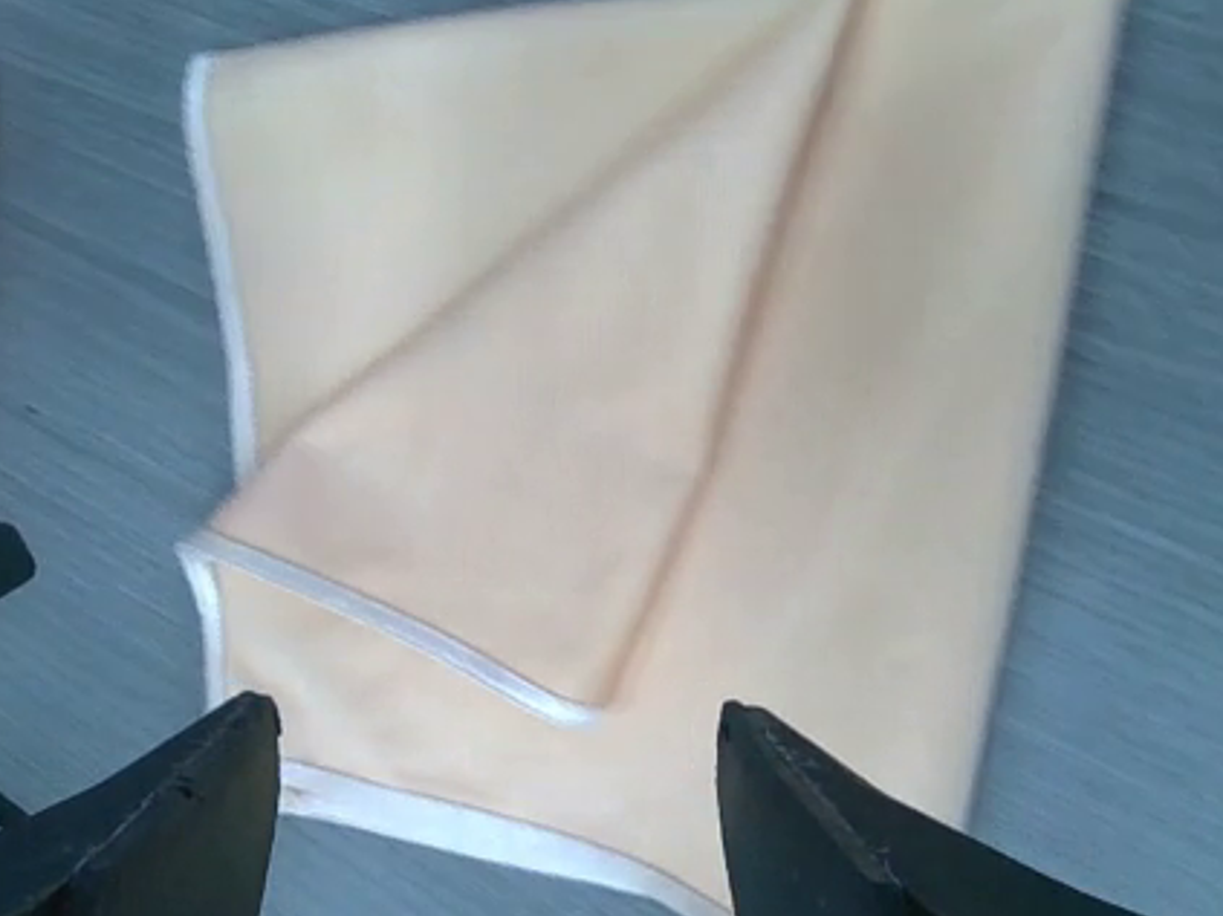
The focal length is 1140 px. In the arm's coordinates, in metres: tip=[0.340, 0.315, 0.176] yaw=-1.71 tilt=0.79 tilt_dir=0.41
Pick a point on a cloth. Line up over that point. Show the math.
Cloth: pixel (646, 310)
Where the gripper would land: (792, 540)
Offset right in the image ~ -0.040 m
Offset up in the image ~ 0.056 m
Image right, in the arm's axes = (cos(yaw), sin(yaw)) = (cos(-1.71), sin(-1.71)) = (-0.139, -0.990)
Image up, in the arm's axes = (-sin(yaw), cos(yaw)) = (0.990, -0.139)
Move = offset right * image right + offset up * image up = -0.040 * (-0.139, -0.990) + 0.056 * (0.990, -0.139) = (0.061, 0.032) m
Goal = tip + move = (0.340, 0.315) + (0.061, 0.032) = (0.401, 0.347) m
Distance to move = sqrt(0.061**2 + 0.032**2) = 0.069 m
Already lined up (within 0.02 m)? 0.069 >= 0.02, so no
